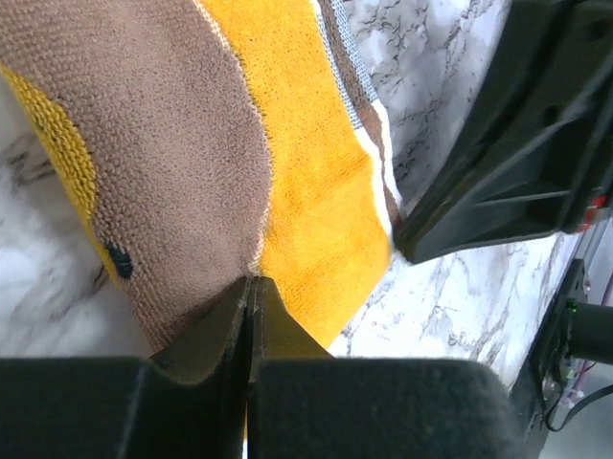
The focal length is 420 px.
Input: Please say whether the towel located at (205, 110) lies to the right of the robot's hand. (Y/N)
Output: N
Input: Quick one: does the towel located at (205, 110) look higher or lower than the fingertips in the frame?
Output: higher
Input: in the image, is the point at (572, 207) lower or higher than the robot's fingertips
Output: higher
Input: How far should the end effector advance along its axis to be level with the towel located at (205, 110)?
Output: approx. 30mm
